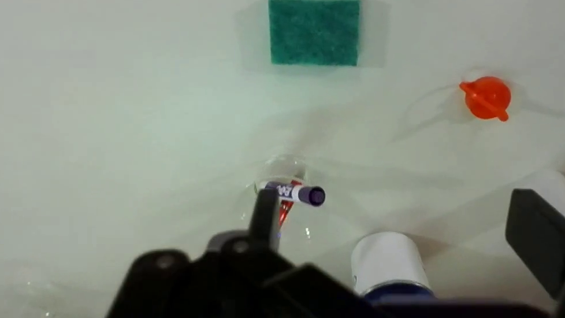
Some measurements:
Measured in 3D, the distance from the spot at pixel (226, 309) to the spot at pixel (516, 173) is 18 inches.
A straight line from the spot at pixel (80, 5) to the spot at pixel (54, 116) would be 5 inches long.
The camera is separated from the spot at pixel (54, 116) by 18 inches.
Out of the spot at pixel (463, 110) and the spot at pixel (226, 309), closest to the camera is the spot at pixel (226, 309).
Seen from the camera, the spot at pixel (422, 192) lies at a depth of 19 inches.
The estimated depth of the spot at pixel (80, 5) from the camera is 16 inches.
